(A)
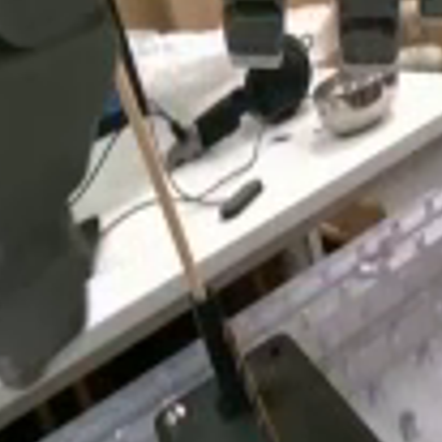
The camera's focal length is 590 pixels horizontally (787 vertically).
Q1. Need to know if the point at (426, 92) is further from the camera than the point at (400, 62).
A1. nope

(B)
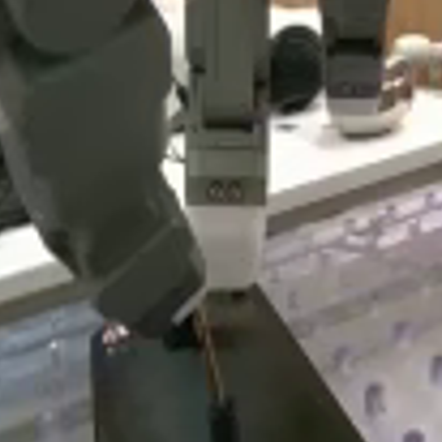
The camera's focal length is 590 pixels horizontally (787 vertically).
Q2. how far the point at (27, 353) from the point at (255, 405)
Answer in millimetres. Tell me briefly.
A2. About 124 mm, straight-line.

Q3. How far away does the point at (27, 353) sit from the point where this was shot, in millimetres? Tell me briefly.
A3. Approximately 262 mm.

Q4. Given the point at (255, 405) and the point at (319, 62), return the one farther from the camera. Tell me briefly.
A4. It would be the point at (319, 62).

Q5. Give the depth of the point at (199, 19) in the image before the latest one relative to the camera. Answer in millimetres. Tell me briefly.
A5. Maybe 2436 mm.

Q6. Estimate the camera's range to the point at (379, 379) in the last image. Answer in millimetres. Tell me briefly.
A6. Looks like 189 mm.

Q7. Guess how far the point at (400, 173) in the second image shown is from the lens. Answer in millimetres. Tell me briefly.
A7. Maybe 636 mm.

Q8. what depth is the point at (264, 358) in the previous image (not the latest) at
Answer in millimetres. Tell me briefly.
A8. I'd say 272 mm.

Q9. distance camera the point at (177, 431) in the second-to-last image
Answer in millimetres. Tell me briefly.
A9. About 254 mm from the camera.

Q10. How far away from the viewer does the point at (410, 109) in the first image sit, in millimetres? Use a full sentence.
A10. The point at (410, 109) in the first image sits about 726 mm away.

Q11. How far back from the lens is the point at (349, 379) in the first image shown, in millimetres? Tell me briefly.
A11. I'd say 247 mm.

